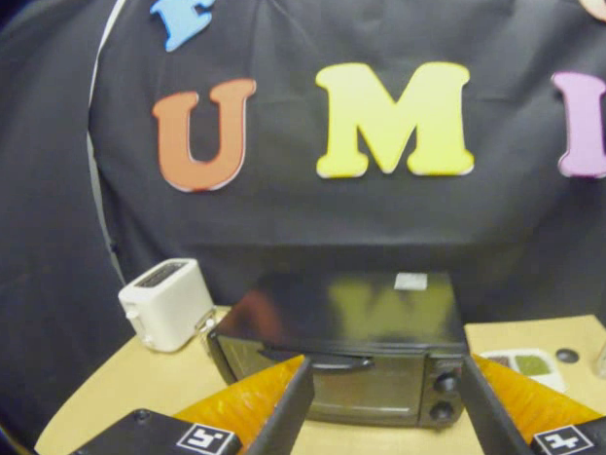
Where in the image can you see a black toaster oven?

<349, 350>

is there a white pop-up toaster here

Yes

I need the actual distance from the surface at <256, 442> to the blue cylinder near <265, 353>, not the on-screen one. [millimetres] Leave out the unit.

Can't see any blue cylinder

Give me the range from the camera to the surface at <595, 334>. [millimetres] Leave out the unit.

405

